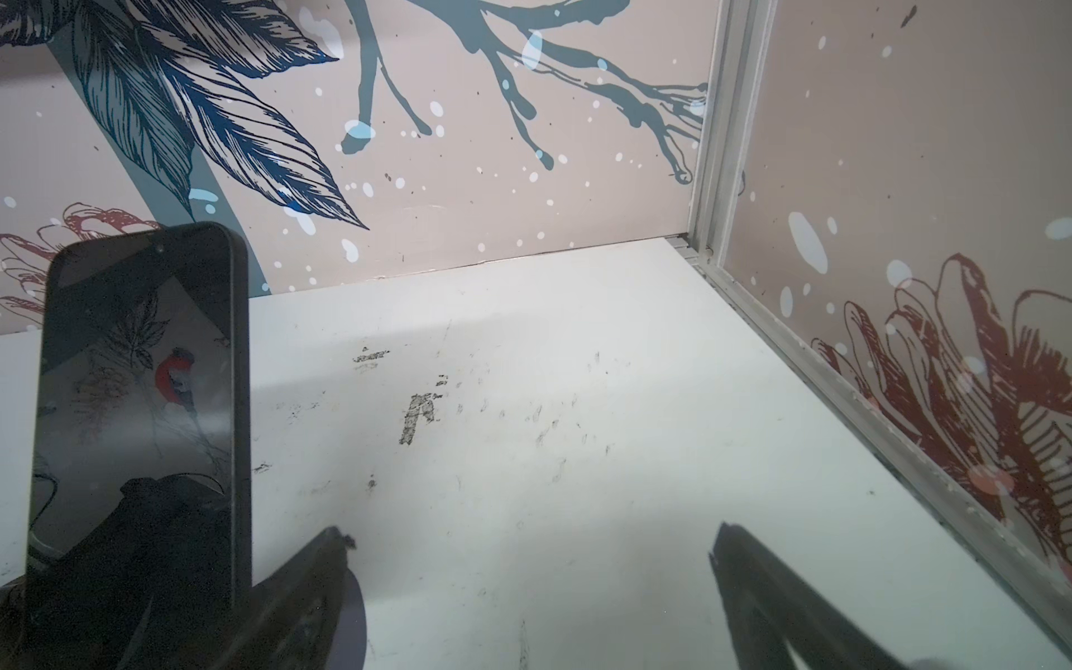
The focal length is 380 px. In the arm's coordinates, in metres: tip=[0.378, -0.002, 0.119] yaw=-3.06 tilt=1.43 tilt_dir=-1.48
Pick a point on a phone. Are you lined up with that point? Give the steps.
Phone: pixel (139, 550)
Going straight down, the gripper lands: below the picture
Error right in the picture ≈ -0.127 m
Error up in the picture ≈ 0.013 m
Picture right, in the arm's axes = (cos(yaw), sin(yaw)) = (cos(-3.06), sin(-3.06)) = (-0.997, -0.082)
Picture up, in the arm's axes = (-sin(yaw), cos(yaw)) = (0.082, -0.997)
Move = error right × picture right + error up × picture up = -0.127 × (-0.997, -0.082) + 0.013 × (0.082, -0.997) = (0.128, -0.003) m
Goal = tip + move = (0.378, -0.002) + (0.128, -0.003) = (0.506, -0.005) m
Length of the move = √(0.128² + (-0.003)²) = 0.128 m
Lined up (within 0.02 m)? 0.128 ≥ 0.02, so no
